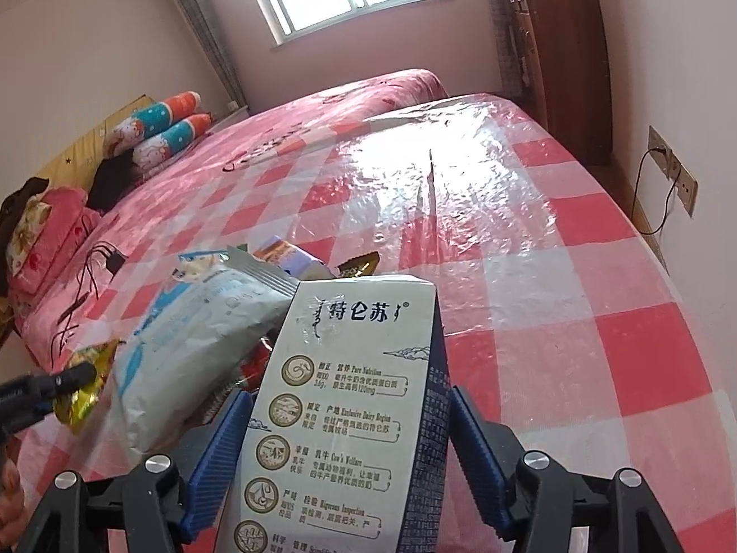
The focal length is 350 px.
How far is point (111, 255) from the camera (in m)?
0.606
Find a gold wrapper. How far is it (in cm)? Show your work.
Location: (357, 264)
Opposite edges: (338, 274), (379, 260)
Size in pixels = √((379 − 338)² + (274 − 260)²) = 43 px
Physical size ≈ 2.8 cm
Distance from the camera = focal length × physical size / size in pixels = 350 × 2.8 / 43 = 22.8 cm
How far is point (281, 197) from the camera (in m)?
0.390
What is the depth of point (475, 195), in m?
0.256
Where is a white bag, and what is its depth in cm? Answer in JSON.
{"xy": [202, 350], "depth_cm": 15.9}
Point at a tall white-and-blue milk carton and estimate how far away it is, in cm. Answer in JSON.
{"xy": [343, 438], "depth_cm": 9.1}
